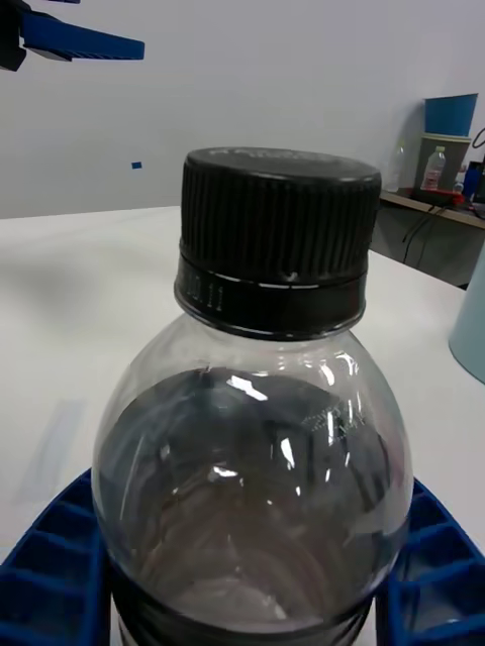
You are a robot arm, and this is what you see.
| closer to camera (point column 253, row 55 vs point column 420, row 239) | point column 253, row 55 |
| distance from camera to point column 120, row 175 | 1.169m |
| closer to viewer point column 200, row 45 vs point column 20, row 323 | point column 20, row 323 |
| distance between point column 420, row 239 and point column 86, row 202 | 1.555m |
